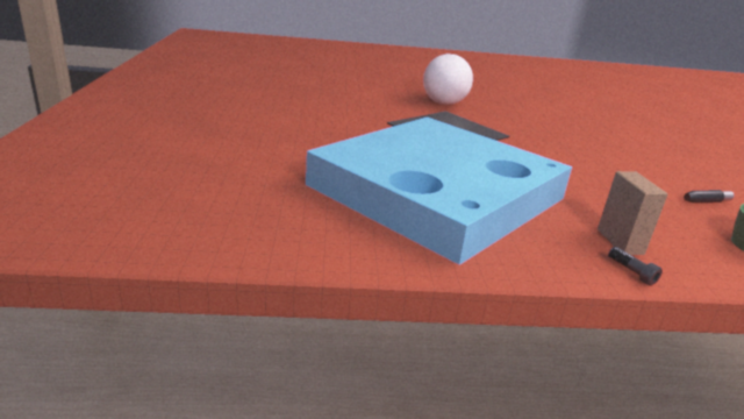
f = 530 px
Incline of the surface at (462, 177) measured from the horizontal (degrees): 0 degrees
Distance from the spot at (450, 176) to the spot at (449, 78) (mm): 305 mm
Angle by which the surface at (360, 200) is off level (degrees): 90 degrees
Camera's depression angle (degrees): 27 degrees
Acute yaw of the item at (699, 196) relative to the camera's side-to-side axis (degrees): 12 degrees
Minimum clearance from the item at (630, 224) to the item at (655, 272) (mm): 12 mm
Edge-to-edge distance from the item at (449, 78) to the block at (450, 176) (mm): 149 mm
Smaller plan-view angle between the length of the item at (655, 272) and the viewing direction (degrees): 34 degrees
